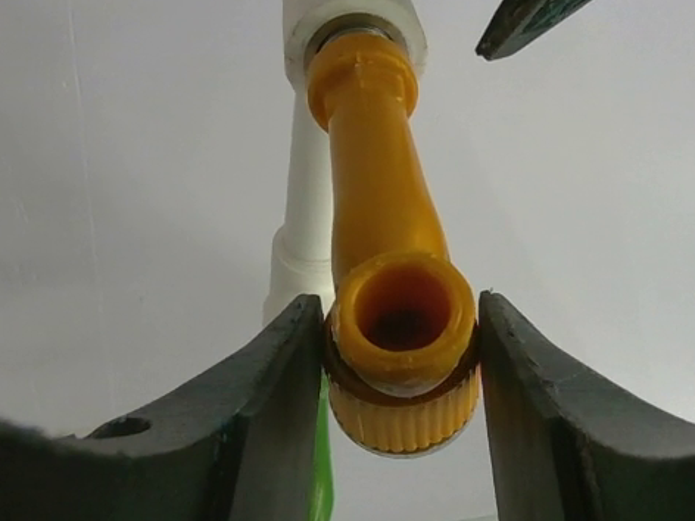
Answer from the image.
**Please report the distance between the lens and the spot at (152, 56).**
About 0.507 meters.

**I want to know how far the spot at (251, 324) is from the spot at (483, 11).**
About 0.358 meters.

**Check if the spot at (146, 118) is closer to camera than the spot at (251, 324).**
Yes.

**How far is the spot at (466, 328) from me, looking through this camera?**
About 0.113 meters.

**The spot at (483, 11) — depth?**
About 0.538 meters.

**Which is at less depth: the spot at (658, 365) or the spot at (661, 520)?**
The spot at (661, 520).

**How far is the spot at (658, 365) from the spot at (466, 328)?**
About 0.745 meters.

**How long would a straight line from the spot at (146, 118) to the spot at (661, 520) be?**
About 0.529 meters.

